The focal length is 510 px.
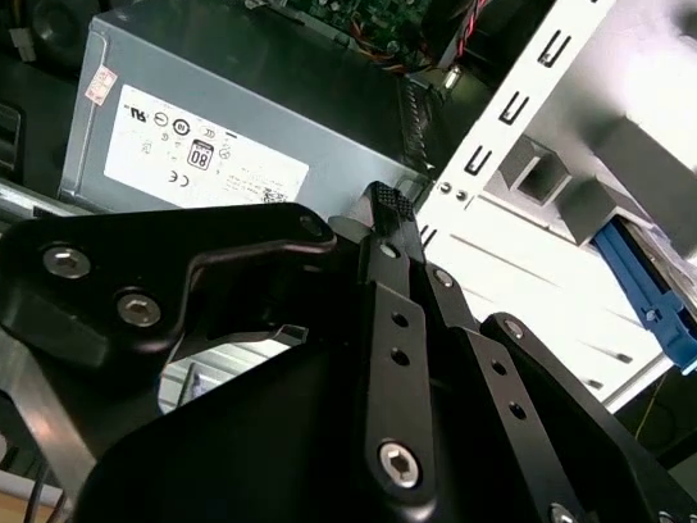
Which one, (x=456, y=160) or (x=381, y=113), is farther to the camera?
(x=381, y=113)

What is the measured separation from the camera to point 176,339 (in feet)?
0.238

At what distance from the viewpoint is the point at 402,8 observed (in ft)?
0.969

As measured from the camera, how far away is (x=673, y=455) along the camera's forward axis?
5.848ft

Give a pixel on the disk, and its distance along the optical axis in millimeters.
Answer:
(656,308), 278 millimeters

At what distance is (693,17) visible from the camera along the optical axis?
302 millimetres

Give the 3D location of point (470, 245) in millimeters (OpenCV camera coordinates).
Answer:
(99, -13, 410)

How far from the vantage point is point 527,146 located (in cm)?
33.3

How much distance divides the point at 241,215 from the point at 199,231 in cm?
1.3

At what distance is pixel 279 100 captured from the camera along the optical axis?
0.641 ft

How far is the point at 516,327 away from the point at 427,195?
0.085 meters

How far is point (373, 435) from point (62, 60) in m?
0.361

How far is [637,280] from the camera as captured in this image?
300 mm

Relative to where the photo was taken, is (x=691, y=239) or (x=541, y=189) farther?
(x=541, y=189)

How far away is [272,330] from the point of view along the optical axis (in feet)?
0.352

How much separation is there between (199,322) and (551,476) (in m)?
0.066

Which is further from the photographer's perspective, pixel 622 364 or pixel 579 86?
pixel 622 364

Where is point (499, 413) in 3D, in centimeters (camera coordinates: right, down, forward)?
(2.4, 2.4, 8.2)
